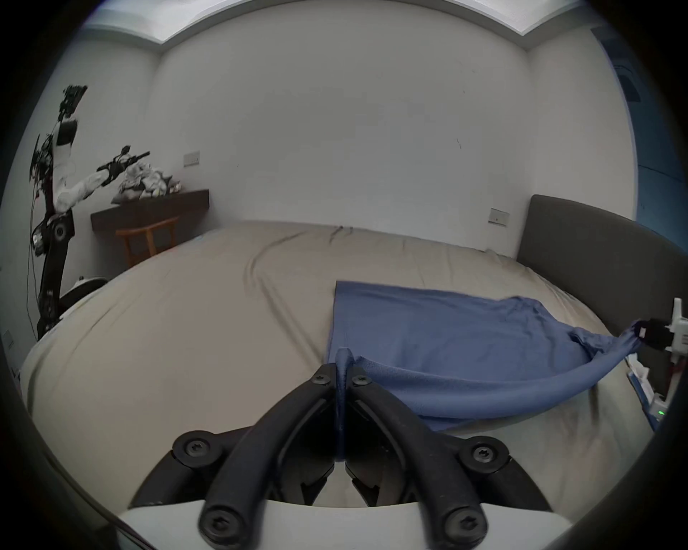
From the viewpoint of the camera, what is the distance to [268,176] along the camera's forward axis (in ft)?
3.645

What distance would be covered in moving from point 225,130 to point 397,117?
43.28 inches

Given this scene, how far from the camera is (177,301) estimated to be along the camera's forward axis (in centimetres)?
38.9

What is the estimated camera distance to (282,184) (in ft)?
3.707

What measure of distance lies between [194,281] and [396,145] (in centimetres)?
116.4

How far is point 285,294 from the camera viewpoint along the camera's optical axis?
1.591 feet

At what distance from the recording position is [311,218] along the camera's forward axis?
1211 mm

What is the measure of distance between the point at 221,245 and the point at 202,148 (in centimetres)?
94.2

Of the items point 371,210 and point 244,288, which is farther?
point 371,210

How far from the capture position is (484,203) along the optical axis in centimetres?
106.4

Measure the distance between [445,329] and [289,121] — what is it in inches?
51.05

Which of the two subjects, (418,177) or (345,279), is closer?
(345,279)

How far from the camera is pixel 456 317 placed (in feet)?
1.207

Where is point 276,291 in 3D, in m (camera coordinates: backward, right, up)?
(-0.491, -0.170, -0.038)

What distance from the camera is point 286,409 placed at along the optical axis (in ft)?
0.209

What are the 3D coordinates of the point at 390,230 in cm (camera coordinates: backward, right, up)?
(-120.7, 27.9, 27.7)

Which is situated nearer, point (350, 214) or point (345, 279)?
point (345, 279)

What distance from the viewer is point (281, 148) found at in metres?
1.032

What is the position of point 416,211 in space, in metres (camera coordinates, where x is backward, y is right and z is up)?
(-1.140, 0.432, 0.391)

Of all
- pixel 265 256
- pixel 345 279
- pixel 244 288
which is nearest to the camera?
pixel 244 288

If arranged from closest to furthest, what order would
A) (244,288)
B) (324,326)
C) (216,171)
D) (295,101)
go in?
(324,326)
(244,288)
(295,101)
(216,171)

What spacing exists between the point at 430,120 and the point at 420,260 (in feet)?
2.848

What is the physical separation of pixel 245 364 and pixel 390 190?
1.126m
